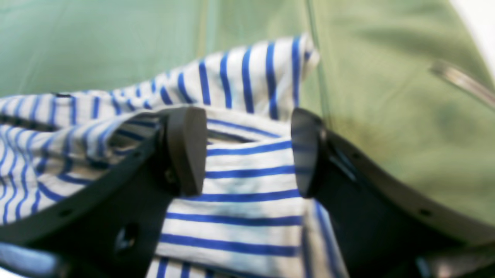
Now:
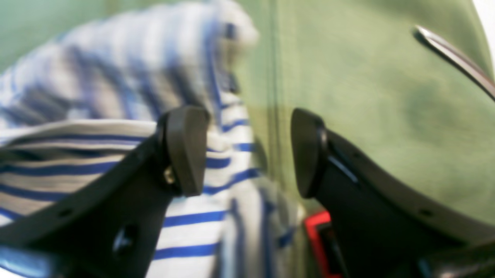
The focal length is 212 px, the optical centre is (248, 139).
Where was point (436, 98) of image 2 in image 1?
[457, 113]
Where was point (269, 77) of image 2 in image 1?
[320, 98]
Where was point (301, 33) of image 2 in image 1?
[342, 68]
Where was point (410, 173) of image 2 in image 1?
[444, 169]
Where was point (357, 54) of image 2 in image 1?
[388, 82]
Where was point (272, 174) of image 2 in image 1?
hidden
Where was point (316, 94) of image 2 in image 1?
[358, 109]
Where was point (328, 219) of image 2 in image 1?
hidden
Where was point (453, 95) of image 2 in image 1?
[472, 110]
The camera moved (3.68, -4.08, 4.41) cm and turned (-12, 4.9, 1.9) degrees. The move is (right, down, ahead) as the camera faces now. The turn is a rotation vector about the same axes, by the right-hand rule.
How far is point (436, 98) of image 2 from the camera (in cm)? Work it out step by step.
In image 1: (457, 113)
Lens distortion: small
Corrected for the turn = (457, 113) rotated by (12, -4.9, -1.9) degrees = (431, 63)
Parallax in y = 63 - 98 = -35 px
Pixels from centre = 63 - 139 = -76 px
Depth = (focal length · move down - pixels from centre · move ahead) / parallax = (212 · (-4.08) - (-76) · 4.41) / (-35) = (-864.96 - (-335.16)) / (-35) = -529.8 / (-35) = 15.1 cm
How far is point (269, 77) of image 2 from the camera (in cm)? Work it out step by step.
In image 1: (320, 98)
Lens distortion: small
Corrected for the turn = (320, 98) rotated by (12, -4.9, -1.9) degrees = (302, 49)
Parallax in x = 302 - 269 = 33 px
Pixels from centre = 302 - 248 = 54 px
Depth = (focal length · move right - pixels from centre · move ahead) / parallax = (212 · 3.68 - 54 · 4.41) / 33 = (780.16 - 238.14) / 33 = 542.02 / 33 = 16.4 cm
